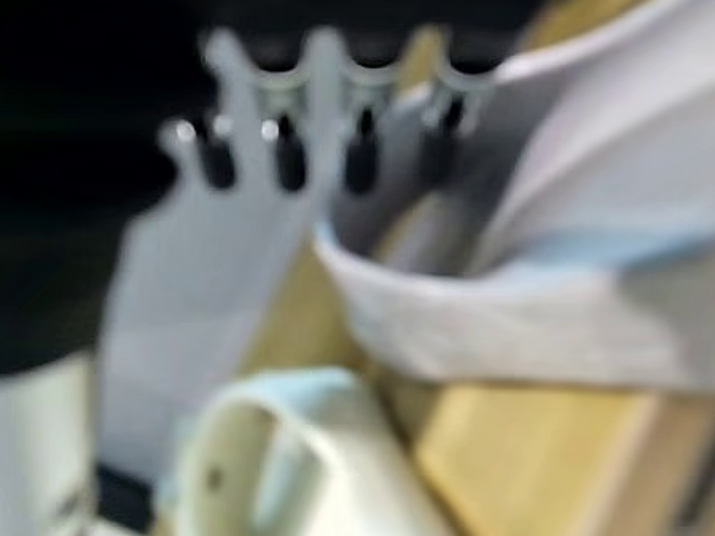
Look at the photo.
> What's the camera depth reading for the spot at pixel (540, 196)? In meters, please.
approximately 0.182m
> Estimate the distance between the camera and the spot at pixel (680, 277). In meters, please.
approximately 0.107m
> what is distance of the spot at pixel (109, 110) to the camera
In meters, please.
approximately 0.061m
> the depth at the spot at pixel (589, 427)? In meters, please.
approximately 0.137m
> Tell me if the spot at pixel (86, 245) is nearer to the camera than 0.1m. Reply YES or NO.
YES
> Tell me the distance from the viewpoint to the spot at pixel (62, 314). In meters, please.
approximately 0.099m
